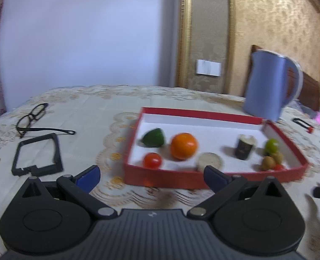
- How far is the red-walled box located at 163,181 from the red tomato located at 152,161? Use a full sentence.
- The direct distance between the red-walled box located at 163,181 and the red tomato located at 152,161 works out to 3.2cm.
- Estimate depth: the spot at 194,61. Use a full sentence.
- The spot at 194,61 is at a depth of 86.4cm.
- I'm trying to tell which is farther from the camera, the red-walled box located at 163,181 or the green round fruit located at 272,145. Use a full sentence.
- Of the red-walled box located at 163,181 and the green round fruit located at 272,145, the more distant from the viewpoint is the green round fruit.
